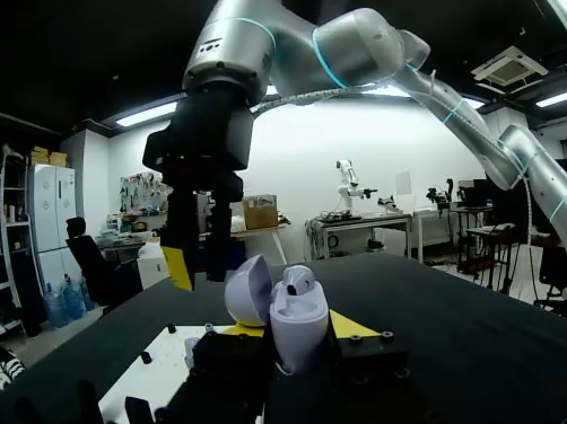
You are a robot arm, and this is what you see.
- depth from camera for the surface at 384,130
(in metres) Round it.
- 3.1 meters
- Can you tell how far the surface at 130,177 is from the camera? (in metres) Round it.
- 3.2 meters
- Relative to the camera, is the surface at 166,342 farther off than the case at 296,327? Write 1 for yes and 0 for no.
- 1
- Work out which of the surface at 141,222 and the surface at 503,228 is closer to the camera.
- the surface at 503,228
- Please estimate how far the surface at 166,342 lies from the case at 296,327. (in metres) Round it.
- 0.3 meters
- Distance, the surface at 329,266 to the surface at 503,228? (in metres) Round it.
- 0.8 meters
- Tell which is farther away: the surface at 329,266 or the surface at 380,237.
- the surface at 380,237
